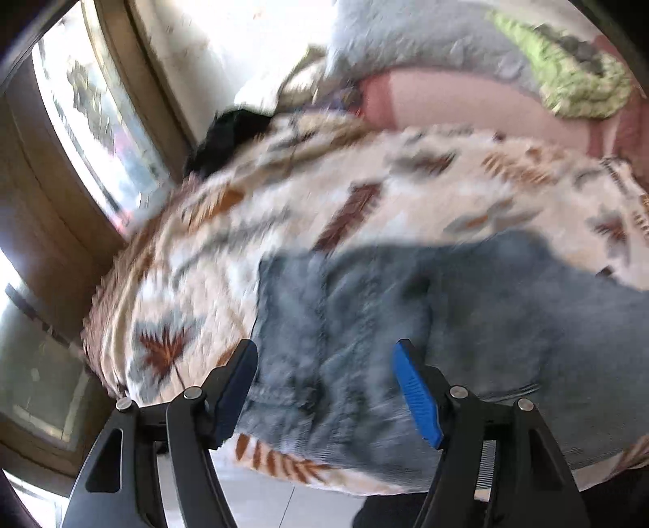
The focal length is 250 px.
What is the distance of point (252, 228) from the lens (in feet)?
1.156

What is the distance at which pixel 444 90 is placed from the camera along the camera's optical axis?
1.438ft

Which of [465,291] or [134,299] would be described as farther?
[134,299]

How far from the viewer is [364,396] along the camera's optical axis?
0.500 feet

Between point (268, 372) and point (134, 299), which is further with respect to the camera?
point (134, 299)

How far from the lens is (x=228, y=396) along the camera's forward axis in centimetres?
7.3

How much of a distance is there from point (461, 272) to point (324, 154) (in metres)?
0.411

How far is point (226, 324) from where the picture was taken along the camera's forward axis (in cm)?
24.8

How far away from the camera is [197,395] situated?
68mm

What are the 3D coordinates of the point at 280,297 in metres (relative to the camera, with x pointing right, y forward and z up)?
(-0.036, 0.205, -0.015)

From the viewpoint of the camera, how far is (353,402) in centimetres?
15.3

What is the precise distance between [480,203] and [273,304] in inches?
11.75

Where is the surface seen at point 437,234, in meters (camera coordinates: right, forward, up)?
(0.133, 0.266, 0.053)

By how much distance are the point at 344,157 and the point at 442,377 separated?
46.7cm

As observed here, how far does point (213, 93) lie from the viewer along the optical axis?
0.832 metres

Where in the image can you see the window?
(93,134)

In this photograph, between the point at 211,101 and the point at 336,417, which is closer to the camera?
the point at 336,417

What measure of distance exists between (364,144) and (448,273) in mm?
422
